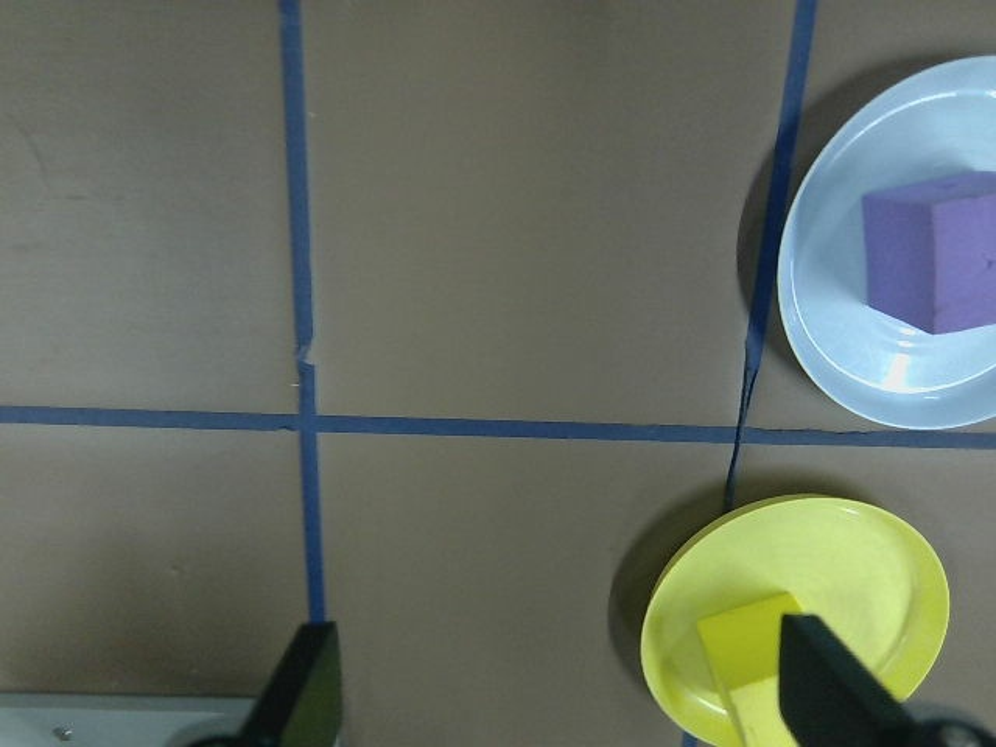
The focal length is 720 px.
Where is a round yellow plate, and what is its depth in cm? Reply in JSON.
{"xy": [856, 567], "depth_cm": 43.8}
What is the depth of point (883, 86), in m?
0.353
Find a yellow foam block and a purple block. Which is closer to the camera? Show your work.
Yellow foam block: at (741, 638), depth ≈ 41.9 cm
Purple block: at (928, 229), depth ≈ 32.1 cm
Depths: 32.1 < 41.9
Closer: purple block
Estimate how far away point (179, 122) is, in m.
0.348
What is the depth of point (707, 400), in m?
0.403
